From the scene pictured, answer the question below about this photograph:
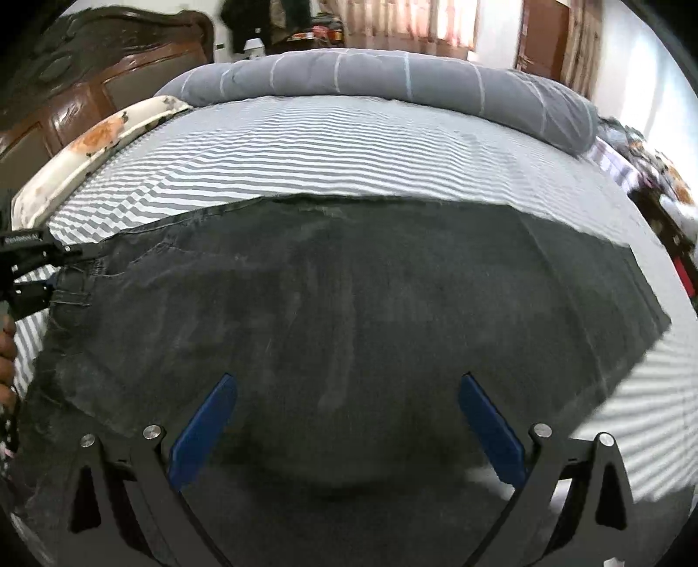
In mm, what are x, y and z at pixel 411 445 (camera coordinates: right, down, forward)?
(34, 79, 122)

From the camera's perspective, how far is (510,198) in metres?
0.282

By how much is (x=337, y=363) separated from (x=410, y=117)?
0.532 m

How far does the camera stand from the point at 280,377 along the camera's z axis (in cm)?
14.1

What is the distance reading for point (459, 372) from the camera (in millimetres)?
147

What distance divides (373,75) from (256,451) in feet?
2.633

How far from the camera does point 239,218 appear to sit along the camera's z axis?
0.722 feet

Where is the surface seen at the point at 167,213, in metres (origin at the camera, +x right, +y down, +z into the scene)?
(-0.204, -0.094, 0.244)

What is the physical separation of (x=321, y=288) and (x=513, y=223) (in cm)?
21.9

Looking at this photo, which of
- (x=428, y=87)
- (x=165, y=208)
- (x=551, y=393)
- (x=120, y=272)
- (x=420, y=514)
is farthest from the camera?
(x=428, y=87)

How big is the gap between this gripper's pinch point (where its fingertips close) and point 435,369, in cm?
5.5

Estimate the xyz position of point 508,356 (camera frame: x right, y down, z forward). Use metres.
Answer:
(0.108, 0.041, 0.154)

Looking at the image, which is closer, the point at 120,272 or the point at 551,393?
the point at 551,393

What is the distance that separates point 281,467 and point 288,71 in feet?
2.850

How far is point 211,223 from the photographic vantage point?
21.8 cm

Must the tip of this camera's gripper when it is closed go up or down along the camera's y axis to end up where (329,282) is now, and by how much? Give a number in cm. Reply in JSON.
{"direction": "up", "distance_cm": 4.6}

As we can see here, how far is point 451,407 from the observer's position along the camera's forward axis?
0.437ft

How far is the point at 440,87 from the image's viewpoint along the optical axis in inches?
20.31

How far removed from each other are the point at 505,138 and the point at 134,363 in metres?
0.732

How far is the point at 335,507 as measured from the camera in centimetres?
10.3

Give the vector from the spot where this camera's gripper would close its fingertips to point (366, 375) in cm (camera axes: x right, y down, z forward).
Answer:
(1.0, 0.8, 1.6)

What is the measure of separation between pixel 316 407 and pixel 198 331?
92 millimetres

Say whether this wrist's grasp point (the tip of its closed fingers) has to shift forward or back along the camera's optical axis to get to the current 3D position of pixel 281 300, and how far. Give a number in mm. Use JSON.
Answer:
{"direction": "forward", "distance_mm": 45}

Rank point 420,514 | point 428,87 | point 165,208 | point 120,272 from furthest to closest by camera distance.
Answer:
point 428,87 > point 165,208 > point 120,272 > point 420,514

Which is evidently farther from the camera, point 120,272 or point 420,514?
point 120,272

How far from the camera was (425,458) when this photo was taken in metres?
0.118

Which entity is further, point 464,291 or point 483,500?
point 464,291
